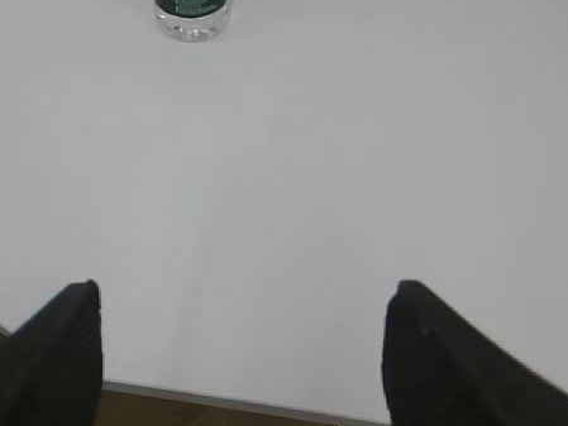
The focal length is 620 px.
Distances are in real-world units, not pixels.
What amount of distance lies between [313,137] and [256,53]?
93mm

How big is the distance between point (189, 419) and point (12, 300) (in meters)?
0.670

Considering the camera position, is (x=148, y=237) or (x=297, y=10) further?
(x=297, y=10)

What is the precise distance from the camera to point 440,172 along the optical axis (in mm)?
434

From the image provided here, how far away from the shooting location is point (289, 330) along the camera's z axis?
360 millimetres

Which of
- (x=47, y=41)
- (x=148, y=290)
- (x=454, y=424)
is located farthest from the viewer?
(x=47, y=41)

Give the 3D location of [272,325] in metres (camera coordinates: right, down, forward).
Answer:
(-0.007, 0.064, 0.361)

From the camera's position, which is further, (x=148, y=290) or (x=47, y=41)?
(x=47, y=41)

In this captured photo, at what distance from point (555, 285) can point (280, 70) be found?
0.789 feet

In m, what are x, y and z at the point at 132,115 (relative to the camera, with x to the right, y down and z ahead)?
(-0.109, -0.070, 0.435)

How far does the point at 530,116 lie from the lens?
47.0 cm

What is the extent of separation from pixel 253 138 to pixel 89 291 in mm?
332

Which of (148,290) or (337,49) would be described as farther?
(337,49)

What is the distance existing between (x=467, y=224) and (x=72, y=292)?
1.118 ft

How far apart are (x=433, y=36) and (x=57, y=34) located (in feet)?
0.992

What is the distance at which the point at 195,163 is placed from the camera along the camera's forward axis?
16.43 inches

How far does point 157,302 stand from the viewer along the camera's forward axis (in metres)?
0.361

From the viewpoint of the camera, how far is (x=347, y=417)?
0.339 meters

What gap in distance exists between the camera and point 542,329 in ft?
1.236

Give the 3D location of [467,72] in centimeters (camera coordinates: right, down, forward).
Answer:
(14.3, -11.0, 49.0)

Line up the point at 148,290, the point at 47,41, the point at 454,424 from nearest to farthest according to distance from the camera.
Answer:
the point at 454,424, the point at 148,290, the point at 47,41

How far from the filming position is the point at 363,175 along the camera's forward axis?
426 mm

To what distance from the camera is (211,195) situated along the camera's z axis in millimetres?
405
